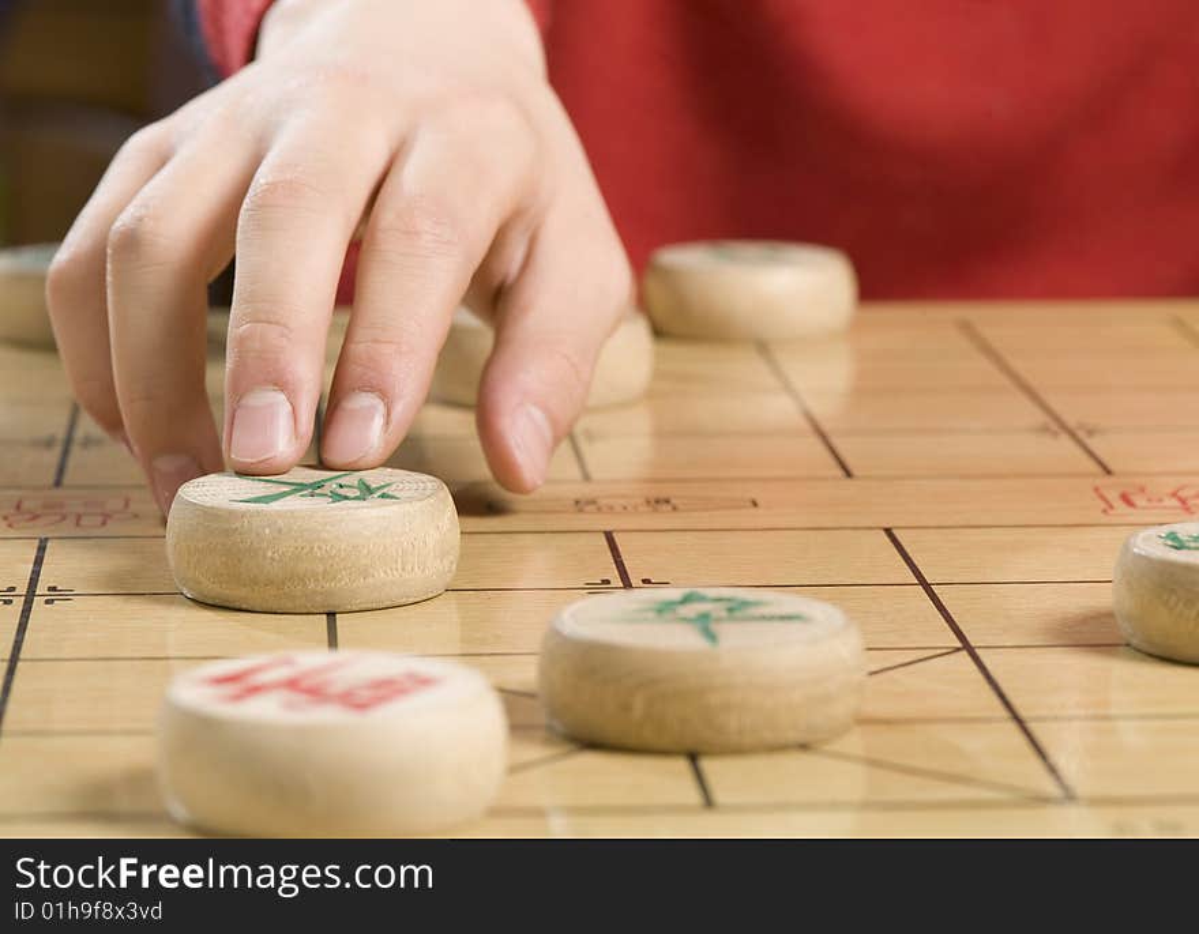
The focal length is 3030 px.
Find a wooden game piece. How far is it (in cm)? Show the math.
Pixel: (330, 745)
Endpoints: (158, 748), (504, 742)
Apparent size = sqrt((504 - 158)**2 + (748 - 742)**2) = 346 px
True size ~ 4.8 cm
Distance = focal length * true size / apparent size = 3030 * 4.8 / 346 = 42.0 cm
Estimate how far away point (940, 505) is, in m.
0.58
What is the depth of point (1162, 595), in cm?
48.3
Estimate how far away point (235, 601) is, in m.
0.51
